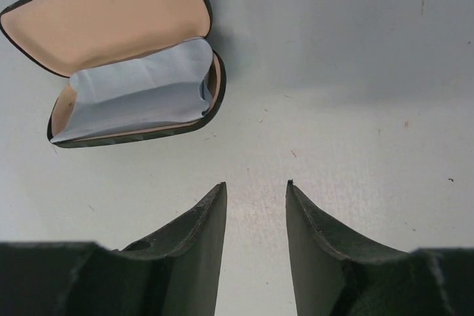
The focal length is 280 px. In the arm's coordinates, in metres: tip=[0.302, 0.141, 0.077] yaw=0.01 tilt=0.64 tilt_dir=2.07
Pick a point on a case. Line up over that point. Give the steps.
Case: at (76, 35)
Going straight down, the gripper lands at: (286, 152)
Error right in the picture ≈ -0.158 m
Error up in the picture ≈ 0.082 m
Picture right, in the arm's axes = (cos(yaw), sin(yaw)) = (cos(0.01), sin(0.01)) = (1.000, 0.010)
Picture up, in the arm's axes = (-sin(yaw), cos(yaw)) = (-0.010, 1.000)
Move = error right × picture right + error up × picture up = -0.158 × (1.000, 0.010) + 0.082 × (-0.010, 1.000) = (-0.159, 0.080) m
Target = tip + move = (0.302, 0.141) + (-0.159, 0.080) = (0.143, 0.221) m
Distance to move = √((-0.159)² + 0.080²) = 0.178 m
Lined up to begin with (within 0.02 m)? 0.178 ≥ 0.02, so no
